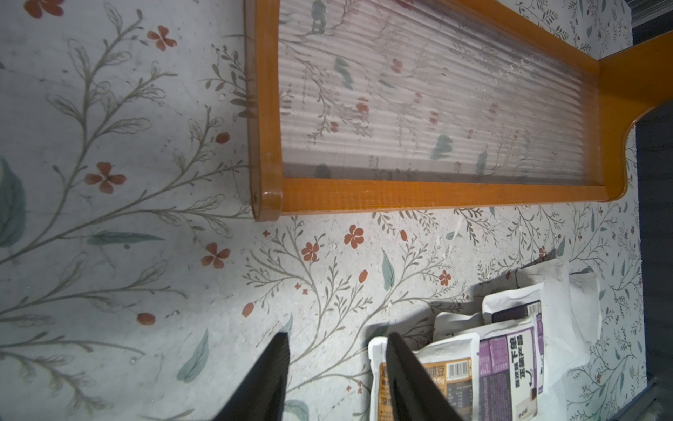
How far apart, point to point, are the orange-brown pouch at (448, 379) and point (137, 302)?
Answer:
21.0cm
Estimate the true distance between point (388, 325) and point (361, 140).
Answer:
13.9cm
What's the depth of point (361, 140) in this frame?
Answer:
18.2cm
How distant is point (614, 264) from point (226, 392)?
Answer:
60.2cm
